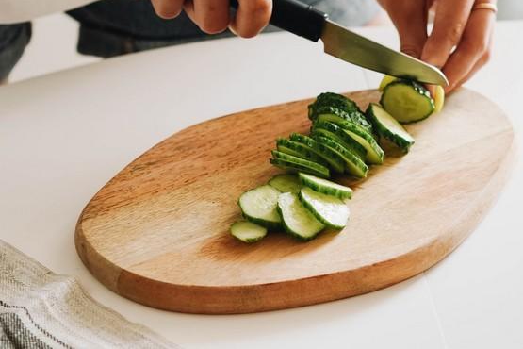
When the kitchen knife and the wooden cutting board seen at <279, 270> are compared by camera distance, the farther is the kitchen knife.
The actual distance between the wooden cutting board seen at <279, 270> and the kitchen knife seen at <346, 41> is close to 8.8 inches.
